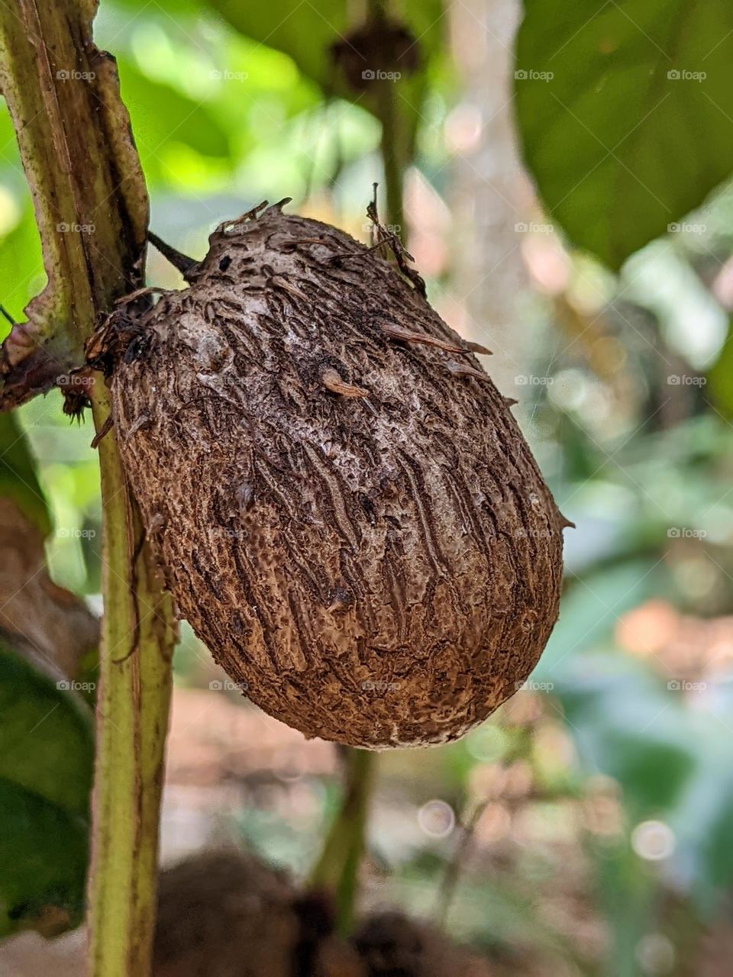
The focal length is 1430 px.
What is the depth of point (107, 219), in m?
0.206
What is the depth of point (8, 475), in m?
0.238
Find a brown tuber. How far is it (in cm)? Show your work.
Pixel: (334, 487)
Endpoints: (213, 233), (467, 729)
Span in pixels = √((467 - 213)² + (729 - 233)²) = 557 px
Physical span ≈ 7.5 cm
Distance from the camera = focal length × physical span / span in pixels = 1430 × 7.5 / 557 = 19.3 cm
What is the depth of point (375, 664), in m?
0.189
